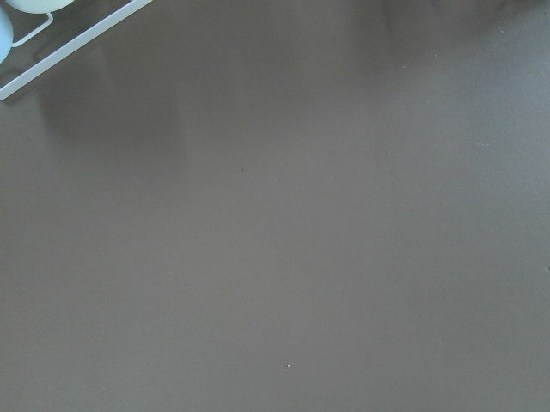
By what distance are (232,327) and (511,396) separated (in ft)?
0.898

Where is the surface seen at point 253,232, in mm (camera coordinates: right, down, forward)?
(-20, 22, 363)

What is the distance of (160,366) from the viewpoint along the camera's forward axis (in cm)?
36.1

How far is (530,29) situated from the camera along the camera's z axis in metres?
0.372

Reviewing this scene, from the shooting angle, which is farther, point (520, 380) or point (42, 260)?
point (520, 380)

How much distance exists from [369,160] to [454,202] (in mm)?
89

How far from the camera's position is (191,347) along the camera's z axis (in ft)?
1.188

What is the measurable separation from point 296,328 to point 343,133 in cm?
18.4

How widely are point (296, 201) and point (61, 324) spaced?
238mm

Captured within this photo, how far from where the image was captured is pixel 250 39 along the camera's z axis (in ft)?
1.181

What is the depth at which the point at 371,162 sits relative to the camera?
0.367 m

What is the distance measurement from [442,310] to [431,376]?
0.063 m

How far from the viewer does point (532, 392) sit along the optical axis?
0.379 m

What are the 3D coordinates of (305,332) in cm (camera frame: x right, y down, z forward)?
(2.8, 11.4, 36.7)

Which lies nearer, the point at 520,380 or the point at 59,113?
the point at 59,113

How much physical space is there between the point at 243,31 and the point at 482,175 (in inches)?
10.10

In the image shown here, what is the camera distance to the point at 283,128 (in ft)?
1.190

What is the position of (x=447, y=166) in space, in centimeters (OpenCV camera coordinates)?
(15.9, -3.8, 37.1)

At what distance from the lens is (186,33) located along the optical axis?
1.171ft

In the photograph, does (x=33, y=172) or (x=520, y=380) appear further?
(x=520, y=380)

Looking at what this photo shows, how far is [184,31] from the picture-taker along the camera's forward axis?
1.171 feet
